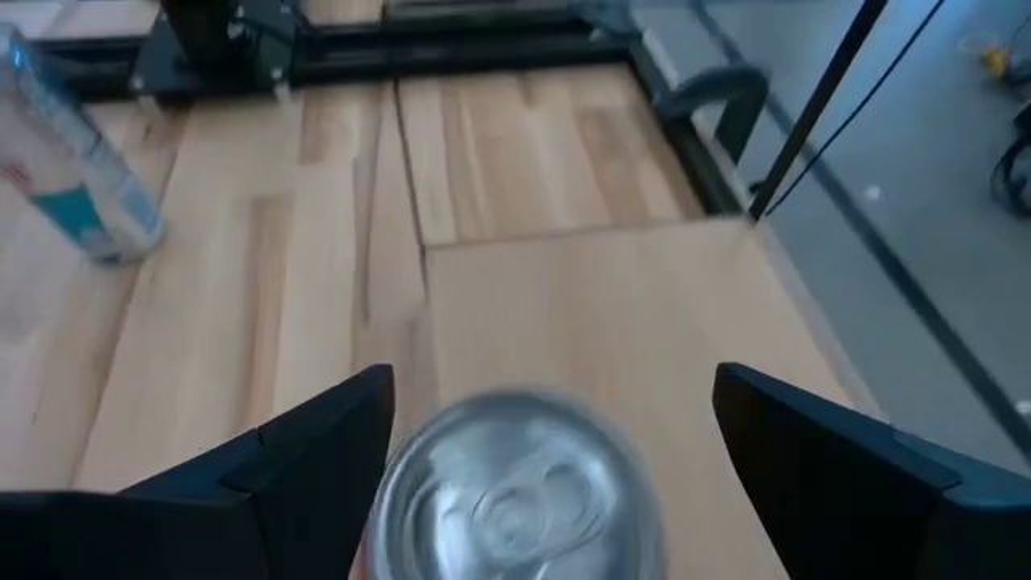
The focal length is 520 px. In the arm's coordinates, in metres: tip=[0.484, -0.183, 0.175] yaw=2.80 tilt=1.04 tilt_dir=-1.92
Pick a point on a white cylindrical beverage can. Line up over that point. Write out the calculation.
White cylindrical beverage can: at (62, 166)
Going straight down, the gripper lands at: (523, 563)
Offset right in the image ~ -0.254 m
Offset up in the image ~ 0.173 m
Image right, in the arm's axes = (cos(yaw), sin(yaw)) = (cos(2.80), sin(2.80)) = (-0.942, 0.335)
Image up, in the arm's axes = (-sin(yaw), cos(yaw)) = (-0.335, -0.942)
Move = offset right * image right + offset up * image up = -0.254 * (-0.942, 0.335) + 0.173 * (-0.335, -0.942) = (0.181, -0.248) m
Target = tip + move = (0.484, -0.183) + (0.181, -0.248) = (0.665, -0.431) m
Length of the move = sqrt(0.181**2 + (-0.248)**2) = 0.307 m
Lined up already (within 0.02 m)? 0.307 >= 0.02, so no
